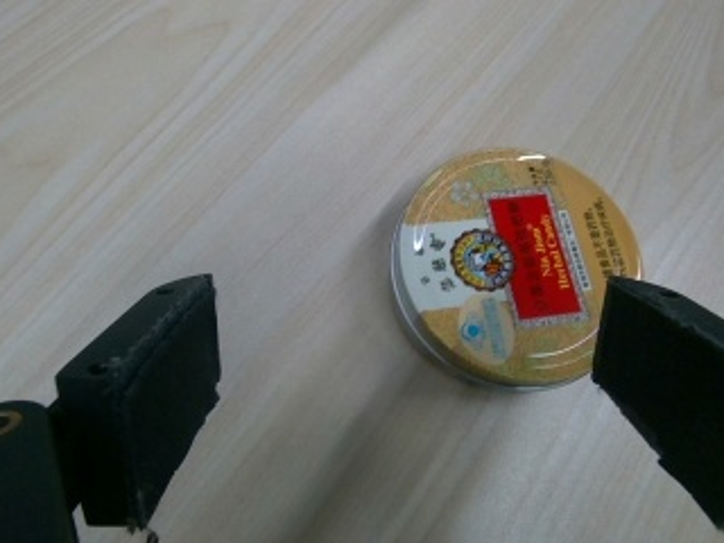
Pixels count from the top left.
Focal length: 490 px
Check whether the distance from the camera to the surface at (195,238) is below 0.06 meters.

Nope.

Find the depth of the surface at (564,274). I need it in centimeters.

Maybe 13.5 centimeters.

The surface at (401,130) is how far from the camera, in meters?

It's roughly 0.176 meters from the lens.

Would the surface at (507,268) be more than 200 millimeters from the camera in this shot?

Nope.

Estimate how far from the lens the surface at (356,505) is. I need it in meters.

It's roughly 0.134 meters from the lens.

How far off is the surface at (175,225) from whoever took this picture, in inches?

Its depth is about 6.2 inches.

